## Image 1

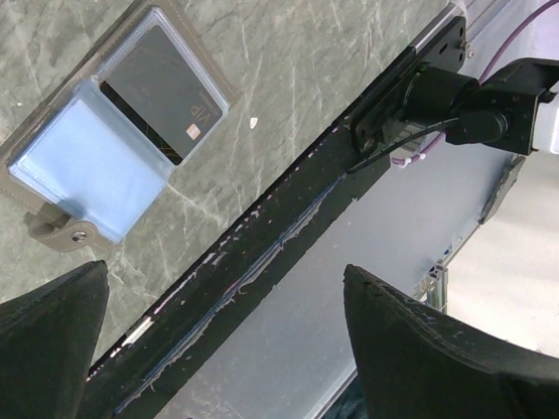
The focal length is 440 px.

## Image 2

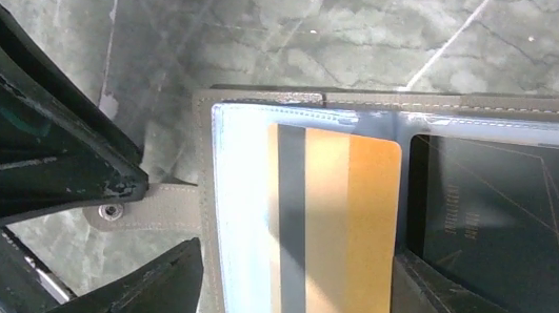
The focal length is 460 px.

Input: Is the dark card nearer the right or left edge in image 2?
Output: Right
